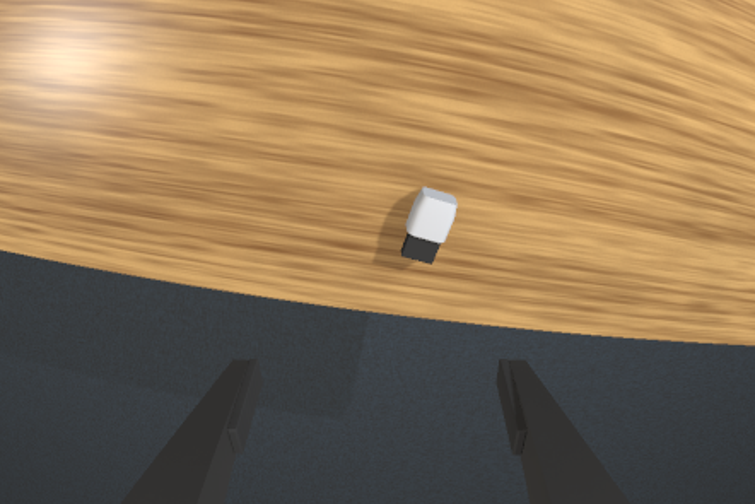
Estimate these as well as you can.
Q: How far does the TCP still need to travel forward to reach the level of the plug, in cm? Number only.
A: 8.1
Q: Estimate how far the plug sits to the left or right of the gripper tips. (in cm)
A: right 1.7
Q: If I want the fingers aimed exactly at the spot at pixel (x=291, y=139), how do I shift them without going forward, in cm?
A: left 3.5; up 3.7
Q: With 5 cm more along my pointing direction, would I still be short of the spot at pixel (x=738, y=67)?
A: yes
